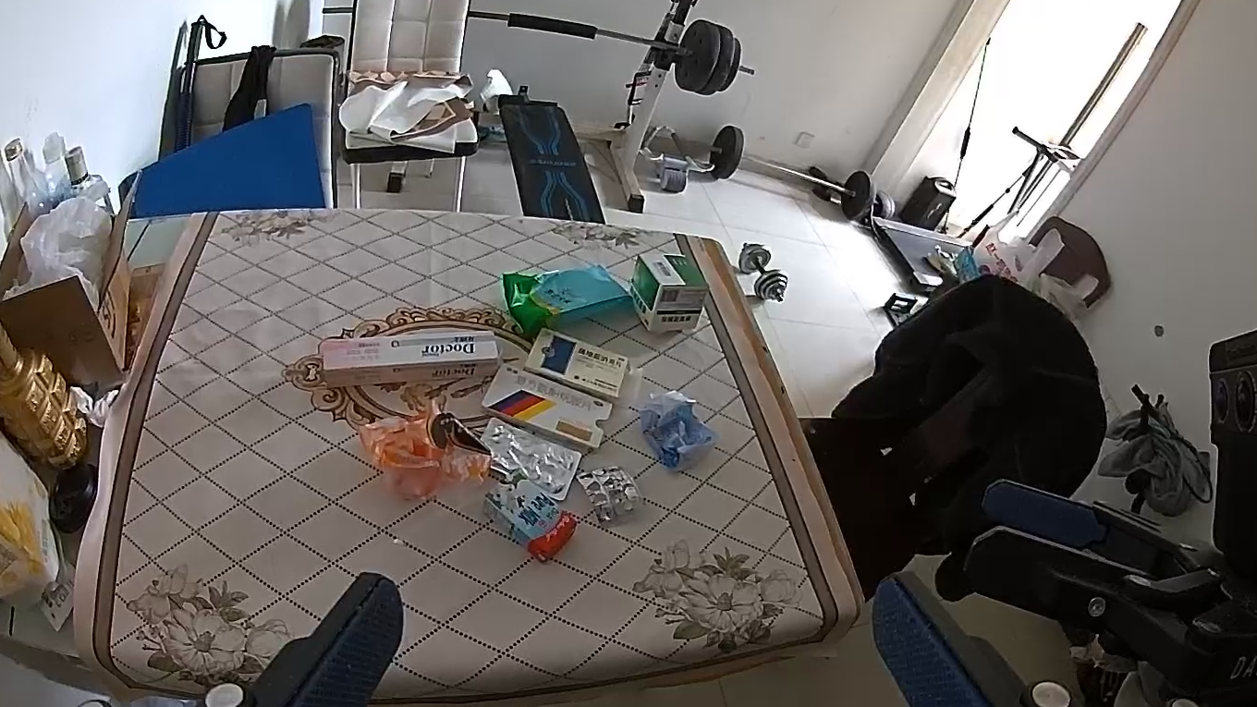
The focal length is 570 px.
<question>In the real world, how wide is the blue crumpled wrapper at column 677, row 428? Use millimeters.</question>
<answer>My estimate is 75 millimeters.</answer>
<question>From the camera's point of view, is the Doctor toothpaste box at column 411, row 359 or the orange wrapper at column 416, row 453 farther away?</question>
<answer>That's the Doctor toothpaste box.</answer>
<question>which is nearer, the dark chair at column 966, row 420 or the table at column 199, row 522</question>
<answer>The table is in front.</answer>
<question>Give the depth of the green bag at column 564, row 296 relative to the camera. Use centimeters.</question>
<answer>74.3 centimeters.</answer>
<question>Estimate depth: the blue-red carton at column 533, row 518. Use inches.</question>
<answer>It's roughly 21.9 inches from the lens.</answer>
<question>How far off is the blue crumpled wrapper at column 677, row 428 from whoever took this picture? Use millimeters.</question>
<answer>I'd estimate 701 millimeters.</answer>
